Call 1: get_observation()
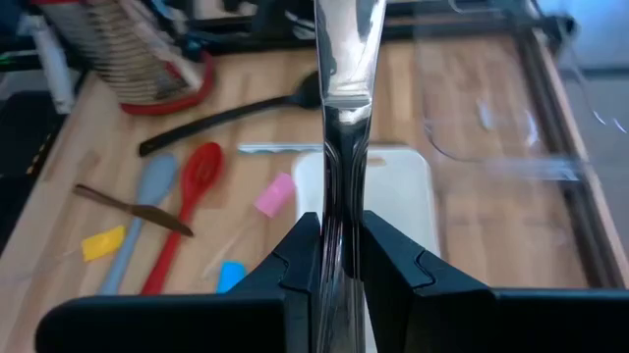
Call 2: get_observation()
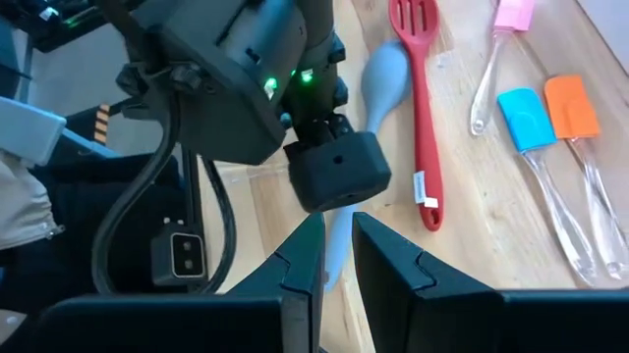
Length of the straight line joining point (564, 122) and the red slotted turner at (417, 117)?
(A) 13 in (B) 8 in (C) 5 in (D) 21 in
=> C
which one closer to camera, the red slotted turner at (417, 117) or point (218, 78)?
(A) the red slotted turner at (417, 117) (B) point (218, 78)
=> B
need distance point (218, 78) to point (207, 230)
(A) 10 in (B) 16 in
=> A
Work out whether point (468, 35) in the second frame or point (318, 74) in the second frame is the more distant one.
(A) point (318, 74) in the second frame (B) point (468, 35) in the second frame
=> B
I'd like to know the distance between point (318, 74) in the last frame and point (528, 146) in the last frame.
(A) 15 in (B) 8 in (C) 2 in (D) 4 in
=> B
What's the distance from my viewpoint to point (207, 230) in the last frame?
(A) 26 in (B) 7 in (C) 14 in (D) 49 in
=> C
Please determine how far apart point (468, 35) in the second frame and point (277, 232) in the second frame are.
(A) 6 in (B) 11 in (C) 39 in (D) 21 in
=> B
